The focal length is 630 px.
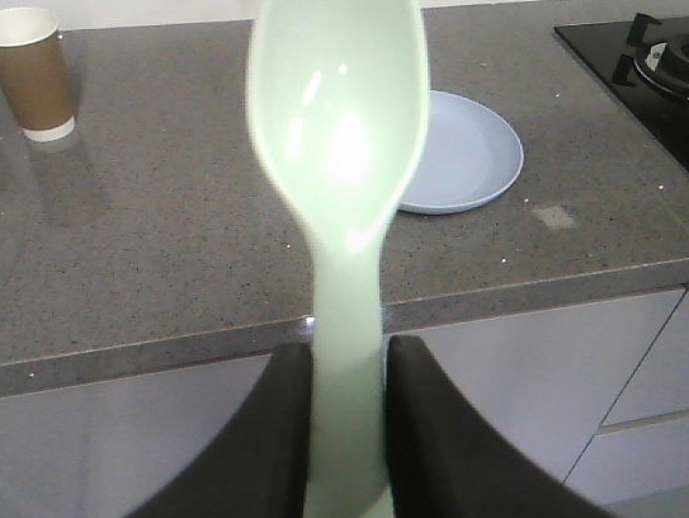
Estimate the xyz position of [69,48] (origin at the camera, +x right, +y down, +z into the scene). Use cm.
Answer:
(-39.2, -29.9, 88.1)

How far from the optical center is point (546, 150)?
76.3cm

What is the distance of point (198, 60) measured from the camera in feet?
2.876

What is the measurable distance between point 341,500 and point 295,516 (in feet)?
0.104

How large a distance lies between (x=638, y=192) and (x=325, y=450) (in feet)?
2.299

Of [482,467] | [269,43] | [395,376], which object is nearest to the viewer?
[482,467]

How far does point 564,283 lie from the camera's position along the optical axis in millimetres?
631

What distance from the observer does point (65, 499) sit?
0.738 metres

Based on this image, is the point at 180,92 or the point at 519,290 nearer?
the point at 519,290

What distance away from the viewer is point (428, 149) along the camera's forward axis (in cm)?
74.4

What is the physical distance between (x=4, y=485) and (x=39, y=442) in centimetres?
9.6

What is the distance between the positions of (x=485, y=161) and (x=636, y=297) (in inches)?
8.75

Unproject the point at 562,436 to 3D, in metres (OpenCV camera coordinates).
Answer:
(0.315, 0.255, 0.922)

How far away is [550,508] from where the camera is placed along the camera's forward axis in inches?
2.71

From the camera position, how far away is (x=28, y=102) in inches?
27.35

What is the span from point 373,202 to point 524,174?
63.1 centimetres

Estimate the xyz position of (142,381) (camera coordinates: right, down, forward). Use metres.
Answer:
(-0.190, 0.116, 0.602)

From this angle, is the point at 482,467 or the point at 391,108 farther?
the point at 391,108

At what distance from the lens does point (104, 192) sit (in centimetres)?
68.2

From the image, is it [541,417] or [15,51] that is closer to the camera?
[15,51]

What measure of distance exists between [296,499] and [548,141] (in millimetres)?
759

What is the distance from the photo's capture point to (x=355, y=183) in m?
0.143

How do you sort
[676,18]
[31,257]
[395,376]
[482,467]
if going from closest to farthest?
1. [482,467]
2. [395,376]
3. [31,257]
4. [676,18]
